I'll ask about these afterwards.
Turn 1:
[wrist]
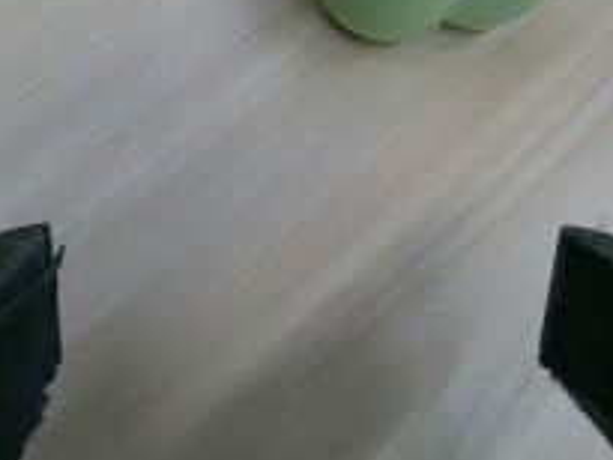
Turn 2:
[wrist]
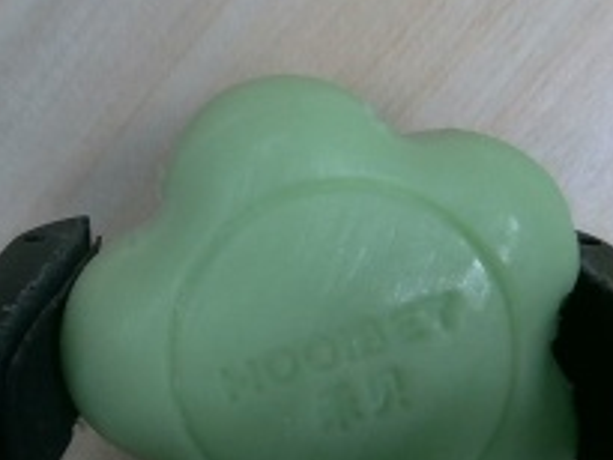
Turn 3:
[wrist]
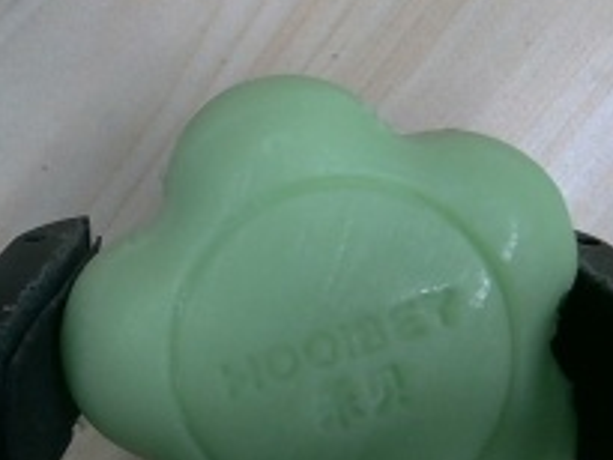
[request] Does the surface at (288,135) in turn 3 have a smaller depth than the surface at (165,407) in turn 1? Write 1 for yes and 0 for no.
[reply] 1
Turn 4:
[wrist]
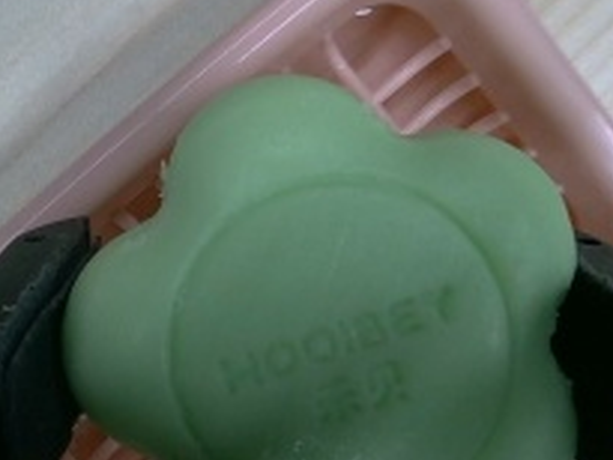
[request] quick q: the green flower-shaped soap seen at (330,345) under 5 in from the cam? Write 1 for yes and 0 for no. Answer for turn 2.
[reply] 1
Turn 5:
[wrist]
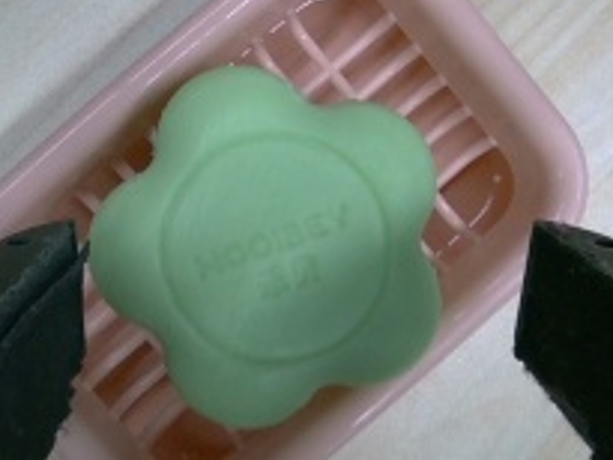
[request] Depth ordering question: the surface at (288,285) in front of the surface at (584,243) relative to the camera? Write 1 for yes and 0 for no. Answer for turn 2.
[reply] 1
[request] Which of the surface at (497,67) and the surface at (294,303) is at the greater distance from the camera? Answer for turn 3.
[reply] The surface at (497,67)
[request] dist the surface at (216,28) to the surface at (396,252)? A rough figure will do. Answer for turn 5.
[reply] 2 in
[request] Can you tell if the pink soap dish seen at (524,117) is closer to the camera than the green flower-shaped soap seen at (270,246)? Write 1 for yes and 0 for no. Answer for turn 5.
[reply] 0
